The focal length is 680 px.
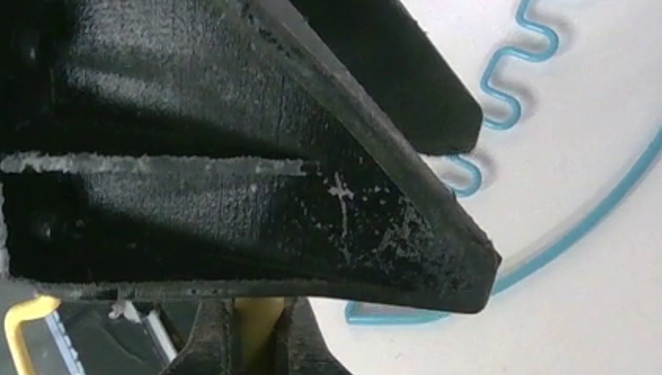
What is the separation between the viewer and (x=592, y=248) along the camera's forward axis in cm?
41.3

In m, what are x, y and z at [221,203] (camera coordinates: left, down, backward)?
(0.018, 0.003, -0.109)

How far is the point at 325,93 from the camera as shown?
101 millimetres

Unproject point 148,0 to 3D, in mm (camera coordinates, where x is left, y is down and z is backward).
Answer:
(26, -27, -96)

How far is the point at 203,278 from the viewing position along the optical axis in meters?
0.108

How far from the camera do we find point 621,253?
1.344 ft

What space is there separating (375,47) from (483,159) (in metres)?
0.293

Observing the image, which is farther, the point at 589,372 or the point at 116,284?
the point at 589,372

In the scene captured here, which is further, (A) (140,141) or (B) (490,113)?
(B) (490,113)

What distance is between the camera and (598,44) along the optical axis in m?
0.436

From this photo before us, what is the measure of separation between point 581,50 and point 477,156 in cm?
8.9

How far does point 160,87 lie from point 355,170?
0.032 meters

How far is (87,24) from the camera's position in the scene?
0.322 feet

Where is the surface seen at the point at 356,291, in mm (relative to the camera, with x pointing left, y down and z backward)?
(-4, 18, -115)

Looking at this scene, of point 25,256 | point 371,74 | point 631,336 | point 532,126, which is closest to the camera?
point 25,256

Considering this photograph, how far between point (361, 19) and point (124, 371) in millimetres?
379

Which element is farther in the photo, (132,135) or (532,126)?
(532,126)

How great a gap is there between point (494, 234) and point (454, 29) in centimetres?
13.8

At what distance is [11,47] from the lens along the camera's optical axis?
94 mm

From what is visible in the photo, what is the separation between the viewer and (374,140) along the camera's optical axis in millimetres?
104

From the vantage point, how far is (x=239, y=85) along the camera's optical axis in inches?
3.97

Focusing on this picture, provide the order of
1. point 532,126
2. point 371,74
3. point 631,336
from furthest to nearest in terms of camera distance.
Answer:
point 532,126 → point 631,336 → point 371,74

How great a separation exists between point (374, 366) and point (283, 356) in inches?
13.36
